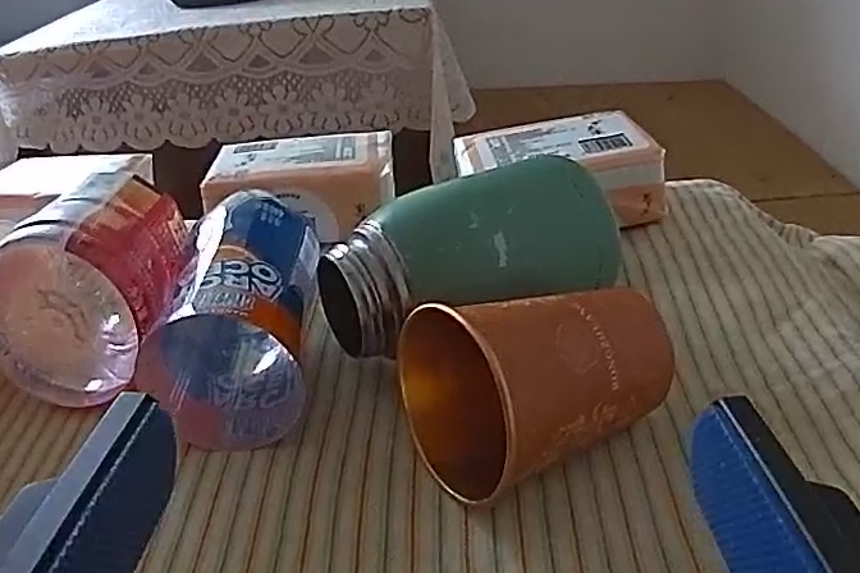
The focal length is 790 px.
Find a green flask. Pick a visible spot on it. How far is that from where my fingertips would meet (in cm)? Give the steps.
Where the fingertips would meet: pixel (436, 407), depth ≈ 12.9 cm
Green flask: pixel (522, 230), depth ≈ 32.9 cm
Ahead = object depth - fingertip depth = 32.9 - 12.9 = 20.0 cm
Right of the fingertips ≈ 3.8 cm
Down from the fingertips ≈ -1.9 cm
Straight-line distance = sqrt(ahead^2 + right^2 + down^2) = sqrt(20.0^2 + 3.8^2 + (-1.9)^2) = 20.4 cm
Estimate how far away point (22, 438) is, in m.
0.30
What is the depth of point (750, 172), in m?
1.33
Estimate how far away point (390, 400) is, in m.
0.33
